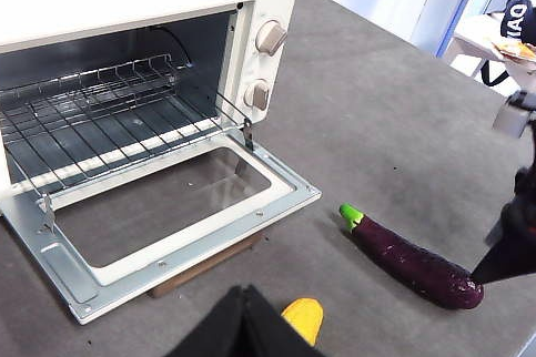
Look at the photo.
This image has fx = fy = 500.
Input: If I poke the eggplant on its left side, will it slide toward the centre of the photo?
Output: no
Input: Suppose a fan blew on the eggplant from the side that faces the centre of the picture. Which way would it get pushed, left or right?
Output: right
